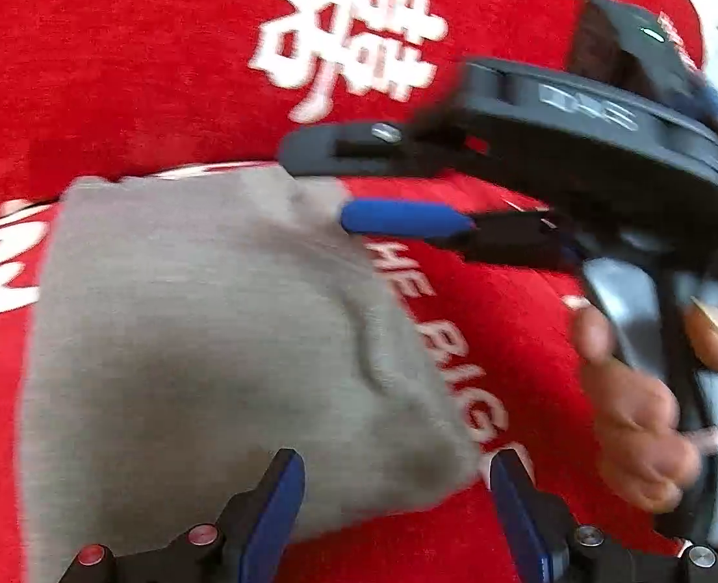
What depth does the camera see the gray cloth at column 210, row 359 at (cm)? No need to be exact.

16 cm

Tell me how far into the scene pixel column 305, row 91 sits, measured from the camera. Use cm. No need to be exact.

34 cm

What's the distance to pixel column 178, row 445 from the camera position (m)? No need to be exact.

0.13 m

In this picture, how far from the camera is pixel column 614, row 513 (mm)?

188 mm

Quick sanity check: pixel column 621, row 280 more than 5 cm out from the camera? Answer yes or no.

yes

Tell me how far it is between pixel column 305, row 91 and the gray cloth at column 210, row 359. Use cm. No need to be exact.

28 cm

